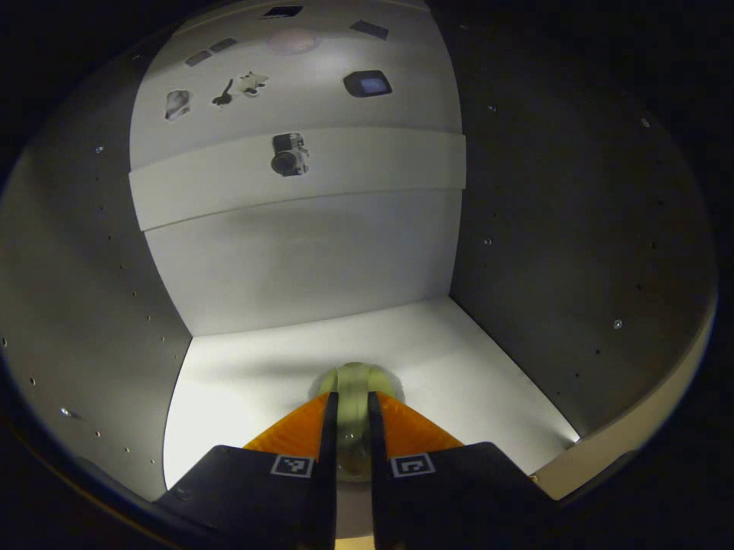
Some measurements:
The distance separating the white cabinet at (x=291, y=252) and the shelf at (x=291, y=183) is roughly 7.8 cm.
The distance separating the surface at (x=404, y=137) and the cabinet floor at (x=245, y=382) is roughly 31.8 cm.
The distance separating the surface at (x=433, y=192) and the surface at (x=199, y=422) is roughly 35.1 cm.
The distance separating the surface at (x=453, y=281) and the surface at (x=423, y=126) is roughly 22.1 cm.
